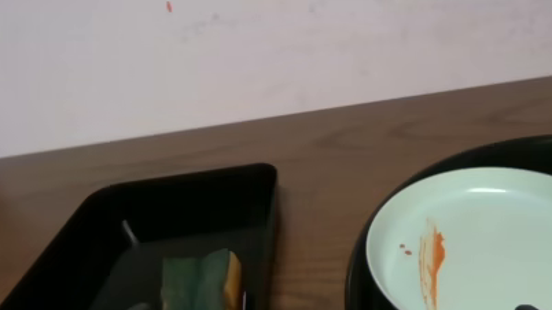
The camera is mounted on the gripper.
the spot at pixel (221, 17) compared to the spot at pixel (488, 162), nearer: the spot at pixel (488, 162)
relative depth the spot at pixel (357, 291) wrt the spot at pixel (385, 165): -15.1 cm
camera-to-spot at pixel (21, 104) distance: 64.9 cm
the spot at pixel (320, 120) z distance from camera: 58.4 cm
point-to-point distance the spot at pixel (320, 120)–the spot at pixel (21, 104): 40.6 cm
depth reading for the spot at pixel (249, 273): 35.9 cm
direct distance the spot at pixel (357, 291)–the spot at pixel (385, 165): 18.2 cm
